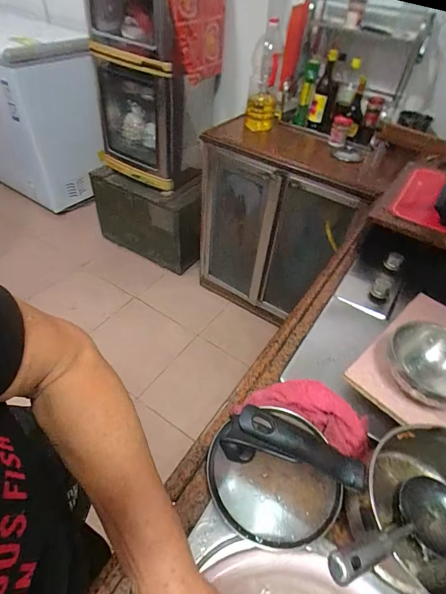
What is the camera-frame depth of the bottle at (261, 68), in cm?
137.9
